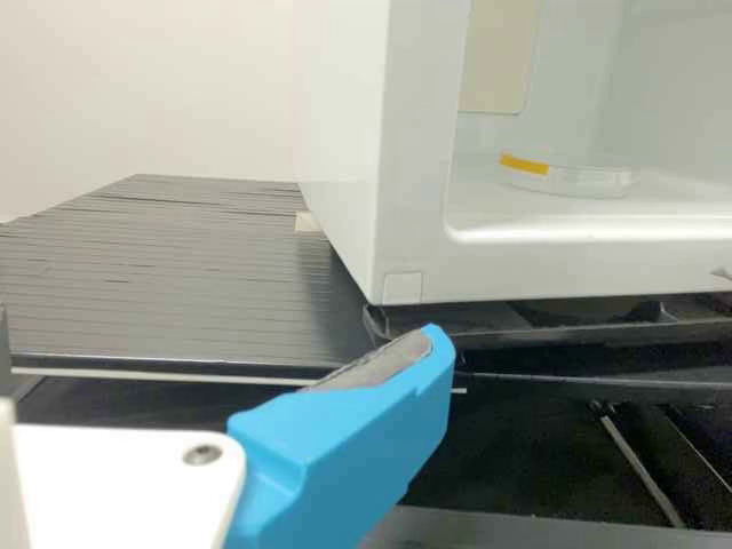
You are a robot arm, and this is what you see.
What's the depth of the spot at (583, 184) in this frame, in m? ~0.319 m
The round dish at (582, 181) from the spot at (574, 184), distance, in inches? ~0.2 in
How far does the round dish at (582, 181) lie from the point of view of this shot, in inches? ~12.5 in
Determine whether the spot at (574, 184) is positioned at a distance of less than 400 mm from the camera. yes
